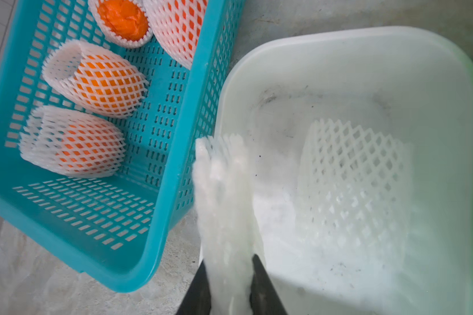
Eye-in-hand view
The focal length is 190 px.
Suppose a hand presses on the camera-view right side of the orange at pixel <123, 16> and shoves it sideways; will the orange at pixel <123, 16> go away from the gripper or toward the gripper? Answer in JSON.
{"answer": "away from the gripper"}
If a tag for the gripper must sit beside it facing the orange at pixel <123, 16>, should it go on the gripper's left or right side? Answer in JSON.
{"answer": "left"}
